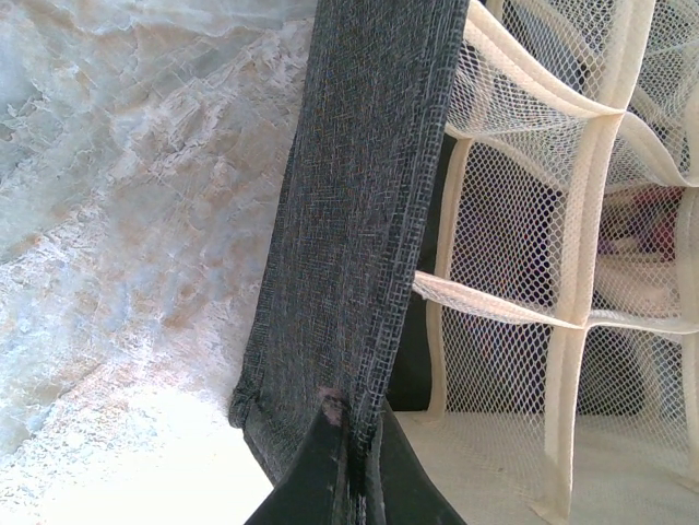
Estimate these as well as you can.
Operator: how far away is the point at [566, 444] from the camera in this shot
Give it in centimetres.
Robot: about 12.7 centimetres
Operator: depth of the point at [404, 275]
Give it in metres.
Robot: about 0.078 metres
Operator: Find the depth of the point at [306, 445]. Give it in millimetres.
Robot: about 69 millimetres
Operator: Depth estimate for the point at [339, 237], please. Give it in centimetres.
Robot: about 10.8 centimetres
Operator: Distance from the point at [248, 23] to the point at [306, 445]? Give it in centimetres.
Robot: about 14.6 centimetres
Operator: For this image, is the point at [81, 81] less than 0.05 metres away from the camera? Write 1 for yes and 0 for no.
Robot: 0
